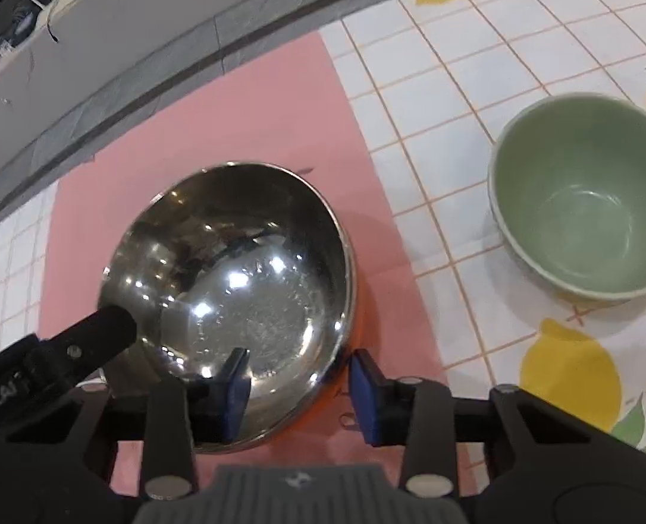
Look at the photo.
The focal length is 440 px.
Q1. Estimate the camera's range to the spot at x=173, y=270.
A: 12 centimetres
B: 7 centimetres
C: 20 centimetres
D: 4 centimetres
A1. C

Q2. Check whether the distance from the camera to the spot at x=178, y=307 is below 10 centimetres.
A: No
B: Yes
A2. A

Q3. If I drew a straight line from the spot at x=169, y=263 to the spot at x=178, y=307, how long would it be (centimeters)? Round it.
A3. 2 centimetres

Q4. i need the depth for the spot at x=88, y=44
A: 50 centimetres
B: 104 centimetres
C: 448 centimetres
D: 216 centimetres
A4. B

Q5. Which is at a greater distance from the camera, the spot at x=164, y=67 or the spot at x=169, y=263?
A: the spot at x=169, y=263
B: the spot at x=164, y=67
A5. B

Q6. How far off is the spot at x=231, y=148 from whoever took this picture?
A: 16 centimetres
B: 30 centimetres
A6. B

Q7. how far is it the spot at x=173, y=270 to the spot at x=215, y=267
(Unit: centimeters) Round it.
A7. 2 centimetres

